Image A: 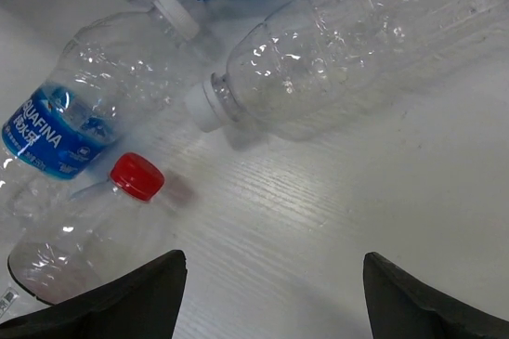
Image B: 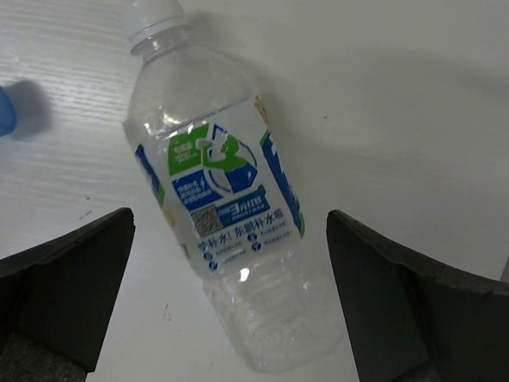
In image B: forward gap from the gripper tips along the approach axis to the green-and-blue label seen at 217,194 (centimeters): 0.6
